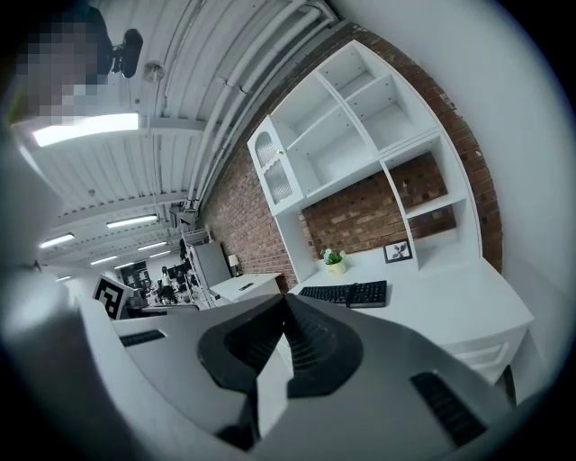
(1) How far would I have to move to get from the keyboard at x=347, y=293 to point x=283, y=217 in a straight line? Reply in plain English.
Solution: approx 66.8cm
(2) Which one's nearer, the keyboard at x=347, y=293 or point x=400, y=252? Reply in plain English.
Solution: The keyboard at x=347, y=293 is nearer the lens.
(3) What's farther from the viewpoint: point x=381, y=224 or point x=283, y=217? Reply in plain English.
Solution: Point x=283, y=217 is deeper.
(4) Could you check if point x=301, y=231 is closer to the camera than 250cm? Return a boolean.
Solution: true
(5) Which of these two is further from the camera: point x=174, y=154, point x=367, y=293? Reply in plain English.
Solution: My answer is point x=174, y=154.
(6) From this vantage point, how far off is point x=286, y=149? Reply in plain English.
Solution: Looks like 76.4cm.
